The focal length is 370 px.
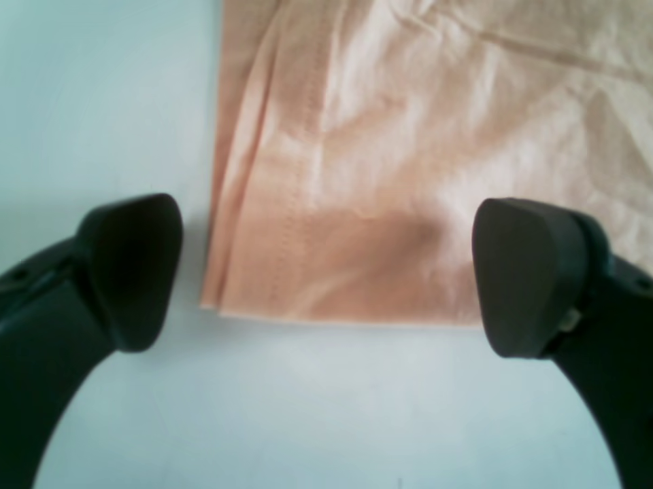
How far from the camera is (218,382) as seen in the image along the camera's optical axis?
116mm

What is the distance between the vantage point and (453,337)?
0.123 metres

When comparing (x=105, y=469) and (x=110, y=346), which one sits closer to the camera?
(x=110, y=346)

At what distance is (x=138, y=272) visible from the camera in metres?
0.083

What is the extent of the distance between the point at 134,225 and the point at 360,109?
0.291 ft

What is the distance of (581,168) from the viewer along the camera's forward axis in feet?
0.448

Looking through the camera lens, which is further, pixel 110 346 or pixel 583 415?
pixel 583 415

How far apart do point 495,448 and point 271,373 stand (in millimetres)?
77

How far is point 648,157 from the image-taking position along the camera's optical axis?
14.0cm

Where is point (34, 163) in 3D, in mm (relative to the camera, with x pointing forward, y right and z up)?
(128, -100, 28)

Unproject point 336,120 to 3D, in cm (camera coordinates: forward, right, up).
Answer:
(13.4, 0.4, 4.5)

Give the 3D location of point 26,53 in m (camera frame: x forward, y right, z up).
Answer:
(0.133, -0.108, 0.069)

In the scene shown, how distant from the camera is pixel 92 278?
6.9 centimetres

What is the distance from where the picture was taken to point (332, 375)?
118mm

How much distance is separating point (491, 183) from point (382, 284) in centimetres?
5.5

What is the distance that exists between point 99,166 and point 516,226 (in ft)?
0.428

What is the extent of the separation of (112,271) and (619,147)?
174 mm

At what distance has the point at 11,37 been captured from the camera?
13.4 centimetres

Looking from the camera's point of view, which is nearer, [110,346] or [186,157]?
[110,346]

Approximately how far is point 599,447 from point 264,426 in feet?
0.366

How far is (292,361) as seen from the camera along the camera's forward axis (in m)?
0.118
